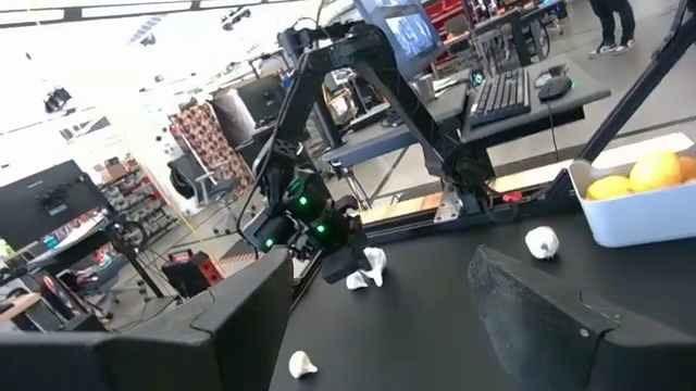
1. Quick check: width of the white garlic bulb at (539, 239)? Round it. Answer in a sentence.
The estimated width of the white garlic bulb at (539, 239) is 4 centimetres.
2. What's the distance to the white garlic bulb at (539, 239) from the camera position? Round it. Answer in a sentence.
The range from the camera to the white garlic bulb at (539, 239) is 51 centimetres.
